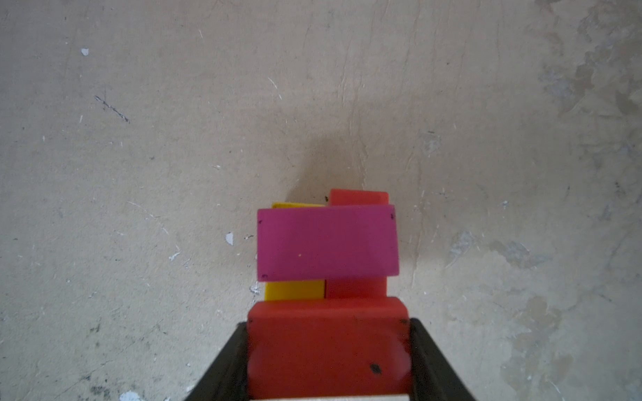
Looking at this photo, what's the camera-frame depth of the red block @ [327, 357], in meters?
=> 0.08
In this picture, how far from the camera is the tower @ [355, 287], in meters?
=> 0.10
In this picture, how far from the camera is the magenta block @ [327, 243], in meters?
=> 0.10
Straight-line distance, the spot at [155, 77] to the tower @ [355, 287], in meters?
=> 0.19
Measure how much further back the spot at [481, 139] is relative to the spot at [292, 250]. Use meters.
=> 0.07
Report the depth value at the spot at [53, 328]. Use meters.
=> 0.15
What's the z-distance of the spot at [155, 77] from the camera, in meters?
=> 0.17
